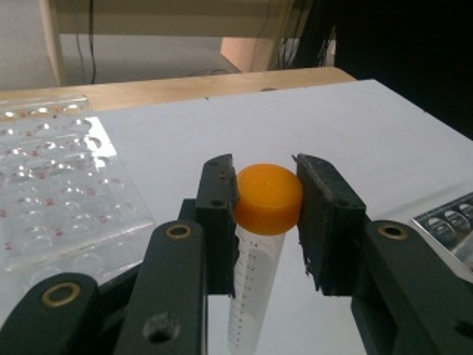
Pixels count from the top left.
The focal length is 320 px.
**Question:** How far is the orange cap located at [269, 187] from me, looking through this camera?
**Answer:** 9.5 cm

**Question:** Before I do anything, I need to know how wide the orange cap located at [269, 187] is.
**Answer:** 1.8 cm

